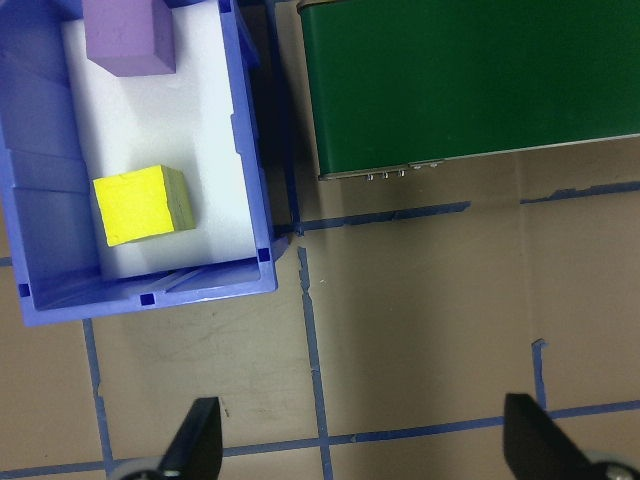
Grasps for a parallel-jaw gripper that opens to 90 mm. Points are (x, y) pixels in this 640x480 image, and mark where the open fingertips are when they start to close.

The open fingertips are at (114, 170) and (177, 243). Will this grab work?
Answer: Yes

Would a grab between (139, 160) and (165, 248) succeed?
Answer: Yes

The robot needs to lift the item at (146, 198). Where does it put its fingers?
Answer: [[131, 250], [164, 160]]

